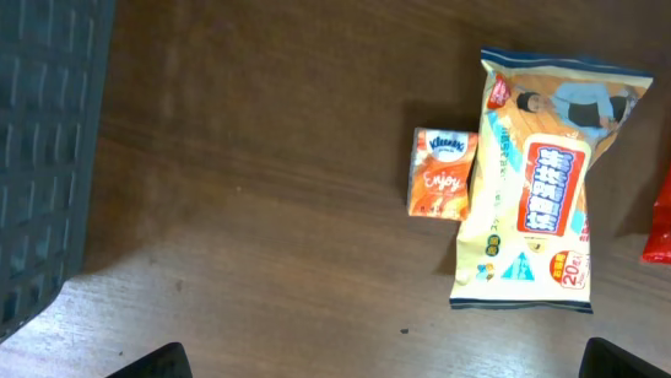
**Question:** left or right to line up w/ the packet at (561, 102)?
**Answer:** My answer: right.

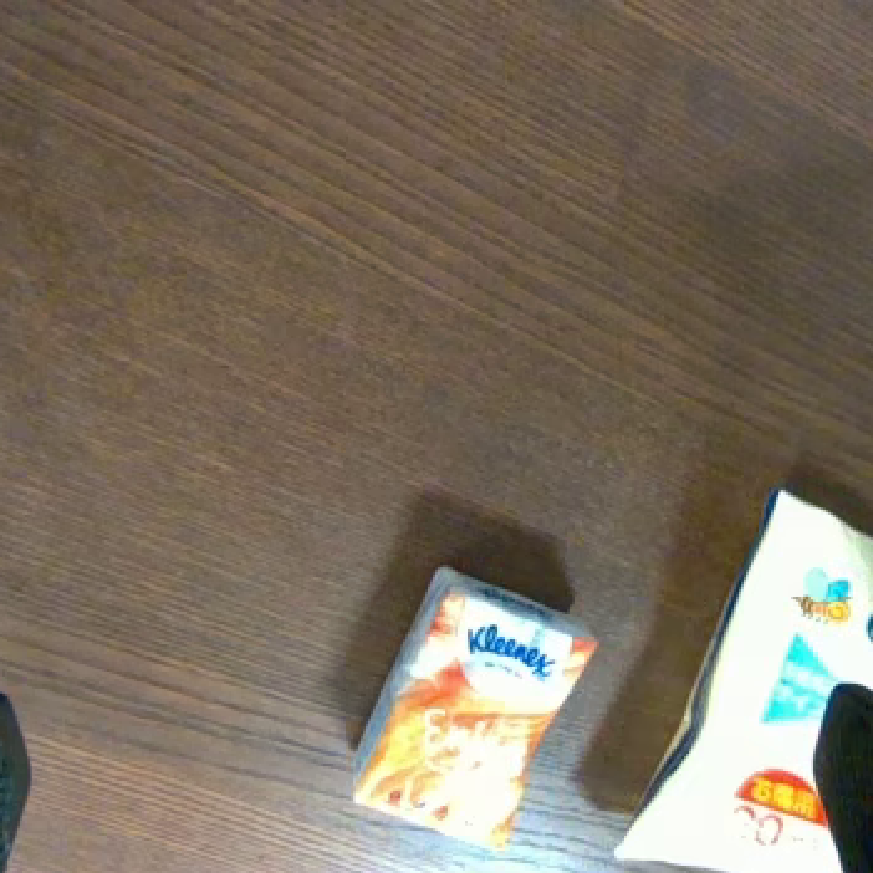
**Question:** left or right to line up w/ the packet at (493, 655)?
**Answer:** My answer: right.

